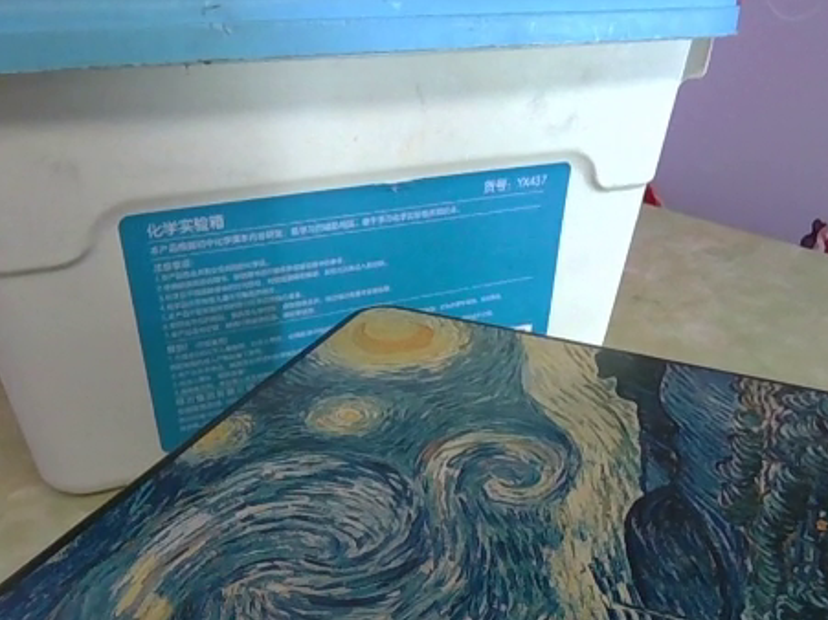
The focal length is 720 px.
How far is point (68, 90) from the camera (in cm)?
20.4
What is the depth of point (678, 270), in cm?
51.3
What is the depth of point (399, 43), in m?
0.225
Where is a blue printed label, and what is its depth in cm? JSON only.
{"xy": [235, 285], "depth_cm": 26.5}
